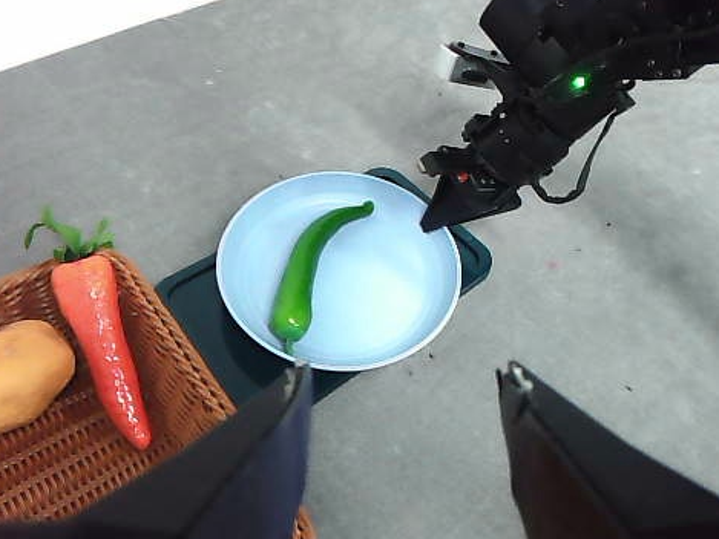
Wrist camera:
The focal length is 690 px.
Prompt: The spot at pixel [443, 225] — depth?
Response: about 62.0 cm

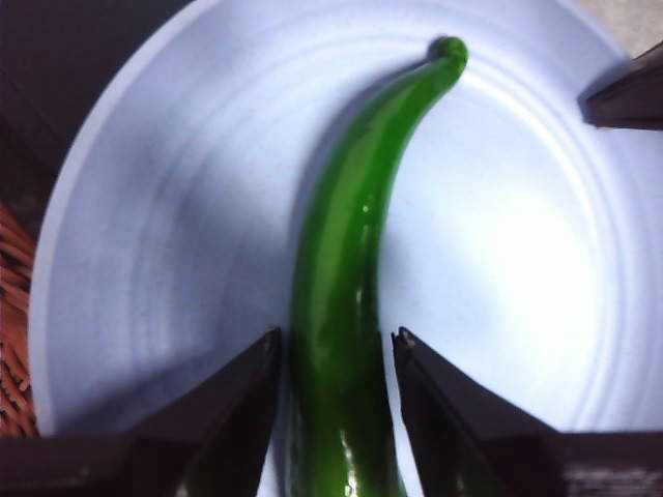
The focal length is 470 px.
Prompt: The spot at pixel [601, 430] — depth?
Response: about 17.7 cm

